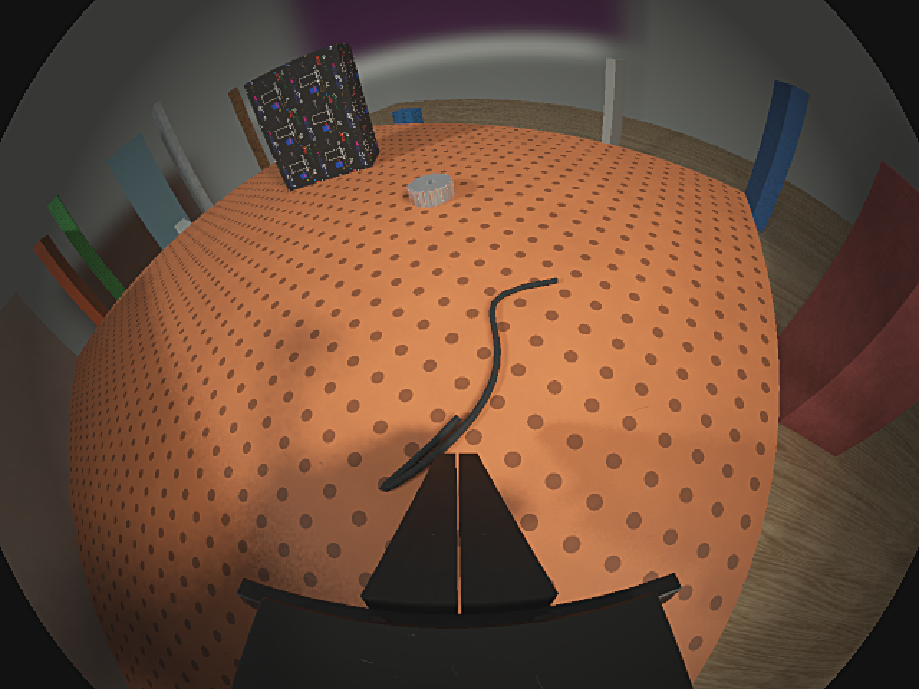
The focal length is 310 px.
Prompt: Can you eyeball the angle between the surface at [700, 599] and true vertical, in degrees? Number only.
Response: 90

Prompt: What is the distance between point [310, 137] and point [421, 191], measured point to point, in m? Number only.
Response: 0.227

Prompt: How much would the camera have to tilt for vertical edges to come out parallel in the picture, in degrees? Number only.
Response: 53

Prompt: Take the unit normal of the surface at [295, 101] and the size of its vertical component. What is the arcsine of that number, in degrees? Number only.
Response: 0

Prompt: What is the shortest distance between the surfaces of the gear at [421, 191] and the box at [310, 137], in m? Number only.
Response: 0.142

